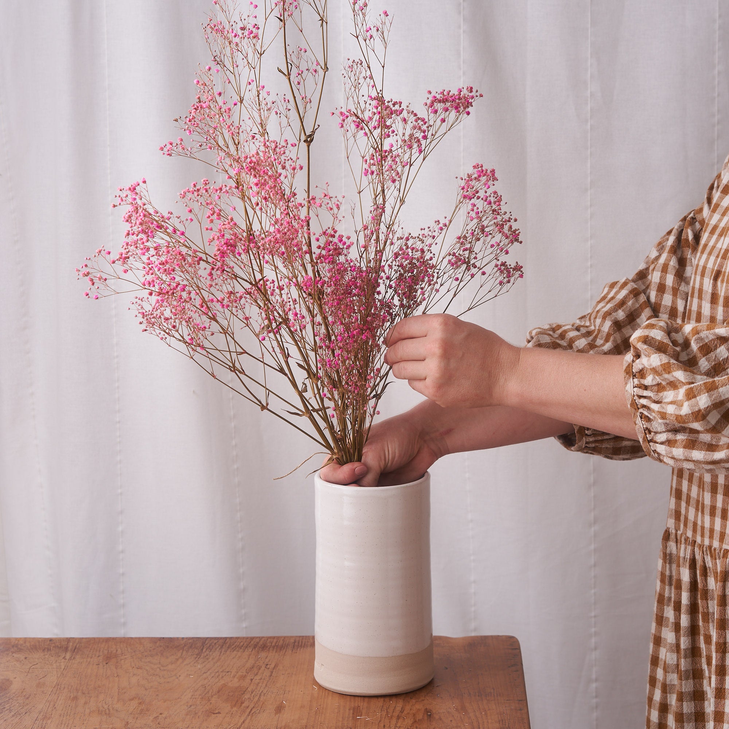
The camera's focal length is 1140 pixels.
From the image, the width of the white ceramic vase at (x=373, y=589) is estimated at 10.8 cm.
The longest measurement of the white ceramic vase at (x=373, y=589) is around 19.5 cm.
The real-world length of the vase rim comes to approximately 11.0 cm.
